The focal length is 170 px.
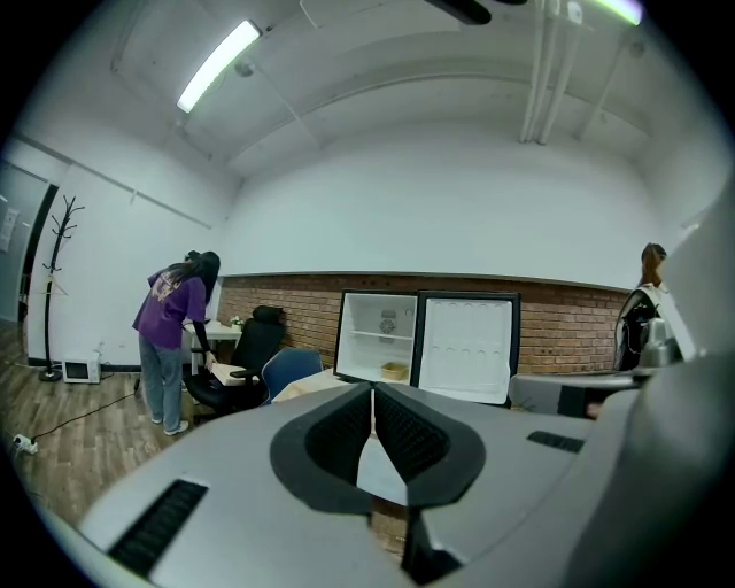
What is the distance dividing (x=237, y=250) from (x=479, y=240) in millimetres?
2757

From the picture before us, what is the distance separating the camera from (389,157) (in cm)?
137.4

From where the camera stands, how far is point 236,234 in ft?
6.969

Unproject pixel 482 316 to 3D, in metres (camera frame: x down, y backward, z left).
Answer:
(0.079, -0.626, -0.464)

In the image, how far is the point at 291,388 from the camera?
2.455 ft

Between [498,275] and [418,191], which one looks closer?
[498,275]

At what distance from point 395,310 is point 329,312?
0.671m

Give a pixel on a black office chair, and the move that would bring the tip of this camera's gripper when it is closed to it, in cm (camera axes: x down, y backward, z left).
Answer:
(248, 351), offset (46.5, -129.1, 112.9)

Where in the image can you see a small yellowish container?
(395,371)

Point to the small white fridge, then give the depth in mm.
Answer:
[378,337], 1059 mm

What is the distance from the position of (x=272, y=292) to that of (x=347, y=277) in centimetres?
94.8

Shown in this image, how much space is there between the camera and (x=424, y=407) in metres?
0.074

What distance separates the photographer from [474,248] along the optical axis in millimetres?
1016

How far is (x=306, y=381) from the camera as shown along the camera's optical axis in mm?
816

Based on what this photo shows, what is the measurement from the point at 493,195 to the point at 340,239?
1243mm

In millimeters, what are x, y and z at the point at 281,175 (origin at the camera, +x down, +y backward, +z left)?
(-1686, -1962, 1191)

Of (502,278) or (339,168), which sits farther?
(339,168)

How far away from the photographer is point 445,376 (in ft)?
2.138

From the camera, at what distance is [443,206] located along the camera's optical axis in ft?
3.708

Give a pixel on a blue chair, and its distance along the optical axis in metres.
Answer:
(287, 369), 1.154 metres

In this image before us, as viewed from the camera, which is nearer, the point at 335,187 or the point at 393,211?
the point at 393,211
